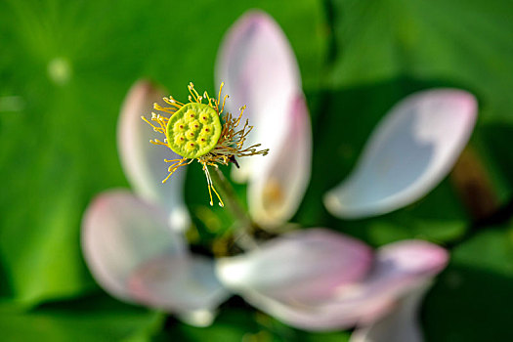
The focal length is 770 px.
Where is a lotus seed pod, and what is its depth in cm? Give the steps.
Location: (193, 130)
Opposite edges: (175, 151), (213, 108)
Span in pixels = √((213 − 175)² + (151 − 108)²) = 57 px
Physical span ≈ 2.8 cm
Depth = focal length × physical span / span in pixels = 770 × 2.8 / 57 = 37.8 cm
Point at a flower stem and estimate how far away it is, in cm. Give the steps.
Location: (235, 211)
Opposite edges: (216, 167), (252, 248)
Span in pixels = √((252 − 216)² + (248 − 167)²) = 89 px
Physical span ≈ 5.5 cm
Depth = focal length × physical span / span in pixels = 770 × 5.5 / 89 = 47.6 cm
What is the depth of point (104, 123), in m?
0.543
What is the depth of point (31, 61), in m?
0.538
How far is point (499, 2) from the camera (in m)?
0.539
